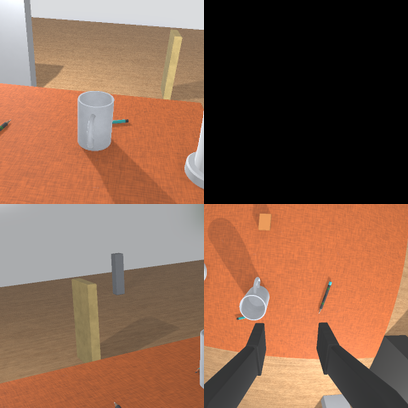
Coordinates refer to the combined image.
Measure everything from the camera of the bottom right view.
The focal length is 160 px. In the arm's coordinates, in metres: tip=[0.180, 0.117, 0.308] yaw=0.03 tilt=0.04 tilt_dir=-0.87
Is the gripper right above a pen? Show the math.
Pen: at (325, 296)
Spot straight below the gripper: (285, 272)
Offset right in the picture ≈ 0.127 m
Offset up in the picture ≈ -0.076 m
Picture right, in the arm's axes = (cos(yaw), sin(yaw)) = (cos(0.03), sin(0.03)) = (1.000, 0.030)
Picture up, in the arm's axes = (-sin(yaw), cos(yaw)) = (-0.030, 1.000)
Move = offset right * picture right + offset up * picture up = 0.127 * (1.000, 0.030) + (-0.076) * (-0.030, 1.000) = (0.129, -0.072) m
New position = tip + move = (0.180, 0.117) + (0.129, -0.072) = (0.309, 0.045) m
Length of the move = sqrt(0.129^2 + (-0.072)^2) = 0.148 m
Lined up (within 0.02 m)? 0.148 >= 0.02, so no
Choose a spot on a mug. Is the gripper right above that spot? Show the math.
Mug: at (253, 303)
Spot straight below the gripper: (285, 272)
Offset right in the picture ≈ -0.102 m
Offset up in the picture ≈ -0.100 m
Picture right, in the arm's axes = (cos(yaw), sin(yaw)) = (cos(0.03), sin(0.03)) = (1.000, 0.030)
Picture up, in the arm's axes = (-sin(yaw), cos(yaw)) = (-0.030, 1.000)
Move = offset right * picture right + offset up * picture up = -0.102 * (1.000, 0.030) + (-0.100) * (-0.030, 1.000) = (-0.099, -0.103) m
New position = tip + move = (0.180, 0.117) + (-0.099, -0.103) = (0.081, 0.014) m
Length of the move = sqrt((-0.099)^2 + (-0.103)^2) = 0.143 m
Lined up (within 0.02 m)? 0.143 >= 0.02, so no
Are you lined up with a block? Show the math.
Block: at (264, 221)
Spot straight below the gripper: (285, 272)
Offset right in the picture ≈ -0.060 m
Offset up in the picture ≈ 0.152 m
Picture right, in the arm's axes = (cos(yaw), sin(yaw)) = (cos(0.03), sin(0.03)) = (1.000, 0.030)
Picture up, in the arm's axes = (-sin(yaw), cos(yaw)) = (-0.030, 1.000)
Move = offset right * picture right + offset up * picture up = -0.060 * (1.000, 0.030) + 0.152 * (-0.030, 1.000) = (-0.065, 0.150) m
New position = tip + move = (0.180, 0.117) + (-0.065, 0.150) = (0.115, 0.267) m
Length of the move = sqrt((-0.065)^2 + 0.150^2) = 0.163 m
Lined up (within 0.02 m)? 0.163 >= 0.02, so no
